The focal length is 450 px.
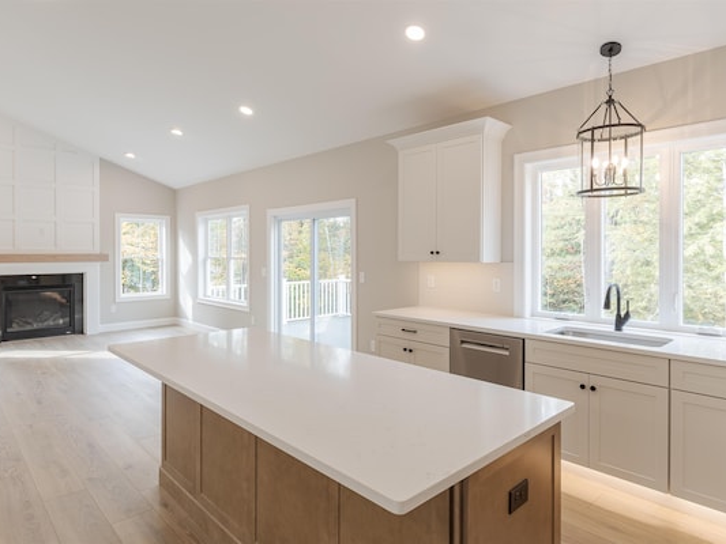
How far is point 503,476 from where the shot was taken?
1.41 m

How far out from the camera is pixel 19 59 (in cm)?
489

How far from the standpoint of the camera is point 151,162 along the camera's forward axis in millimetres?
7457

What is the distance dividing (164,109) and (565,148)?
4.44 metres

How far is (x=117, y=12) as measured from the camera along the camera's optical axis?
12.2ft

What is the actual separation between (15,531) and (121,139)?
5748mm

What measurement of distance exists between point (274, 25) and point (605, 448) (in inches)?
144

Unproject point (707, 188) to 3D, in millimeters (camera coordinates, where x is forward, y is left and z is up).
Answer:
(2908, -2200, 535)

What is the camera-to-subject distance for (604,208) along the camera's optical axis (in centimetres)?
337

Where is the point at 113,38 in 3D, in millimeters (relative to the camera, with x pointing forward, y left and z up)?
(4111, 2262, 2120)

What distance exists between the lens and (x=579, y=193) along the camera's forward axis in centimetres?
272

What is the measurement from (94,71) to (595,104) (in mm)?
4844

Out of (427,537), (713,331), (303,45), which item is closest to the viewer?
(427,537)

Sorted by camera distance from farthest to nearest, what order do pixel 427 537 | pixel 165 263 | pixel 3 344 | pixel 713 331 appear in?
pixel 165 263, pixel 3 344, pixel 713 331, pixel 427 537

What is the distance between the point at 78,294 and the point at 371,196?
5788mm

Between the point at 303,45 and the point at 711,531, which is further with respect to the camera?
the point at 303,45

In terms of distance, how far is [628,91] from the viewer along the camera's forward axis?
315 cm

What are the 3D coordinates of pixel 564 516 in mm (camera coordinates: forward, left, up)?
(2489, -1103, -1338)

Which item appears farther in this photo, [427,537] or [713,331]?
[713,331]

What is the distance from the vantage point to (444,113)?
421cm

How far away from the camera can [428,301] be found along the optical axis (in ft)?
14.6

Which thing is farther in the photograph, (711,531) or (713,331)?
(713,331)

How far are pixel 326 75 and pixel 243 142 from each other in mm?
2240
